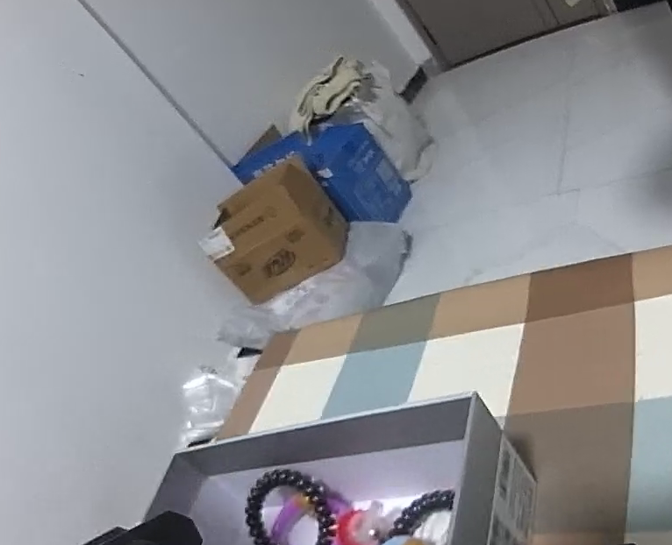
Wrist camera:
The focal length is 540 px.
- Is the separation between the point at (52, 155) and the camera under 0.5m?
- No
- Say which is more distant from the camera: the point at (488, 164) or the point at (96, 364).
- The point at (488, 164)
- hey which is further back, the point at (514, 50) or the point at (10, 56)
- The point at (514, 50)
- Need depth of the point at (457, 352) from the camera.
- About 0.295m
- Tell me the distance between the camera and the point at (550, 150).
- About 1.300m
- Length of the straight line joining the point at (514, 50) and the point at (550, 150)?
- About 1.104m
